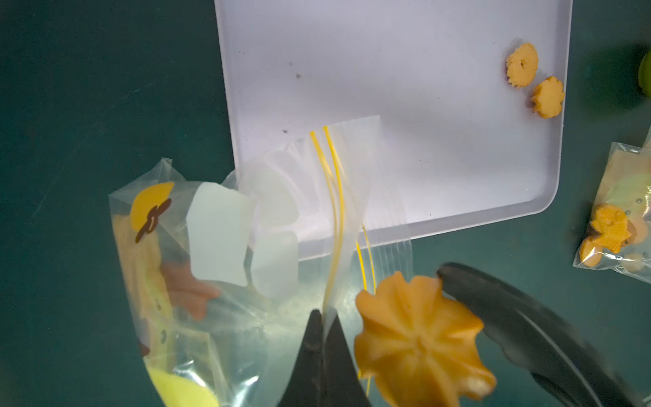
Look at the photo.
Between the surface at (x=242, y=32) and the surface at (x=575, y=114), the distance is 40.8 centimetres.
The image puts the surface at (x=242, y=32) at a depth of 18.0 centimetres.
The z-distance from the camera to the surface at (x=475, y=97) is 24.7 centimetres.
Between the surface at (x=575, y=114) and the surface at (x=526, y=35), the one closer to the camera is the surface at (x=526, y=35).
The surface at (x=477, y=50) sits 24.0 centimetres from the camera.
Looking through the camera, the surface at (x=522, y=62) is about 25.2 centimetres away.
